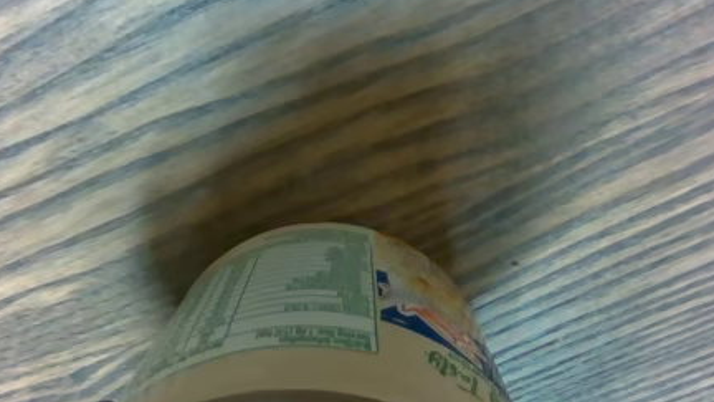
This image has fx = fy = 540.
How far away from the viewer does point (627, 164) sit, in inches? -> Approximately 4.3 inches
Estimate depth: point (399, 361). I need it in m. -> Approximately 0.074 meters
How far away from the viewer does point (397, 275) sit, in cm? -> Approximately 9.8 centimeters
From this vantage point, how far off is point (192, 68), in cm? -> Approximately 10.3 centimeters
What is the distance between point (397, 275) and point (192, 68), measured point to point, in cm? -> Approximately 5.5 centimeters
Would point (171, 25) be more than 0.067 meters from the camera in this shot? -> Yes
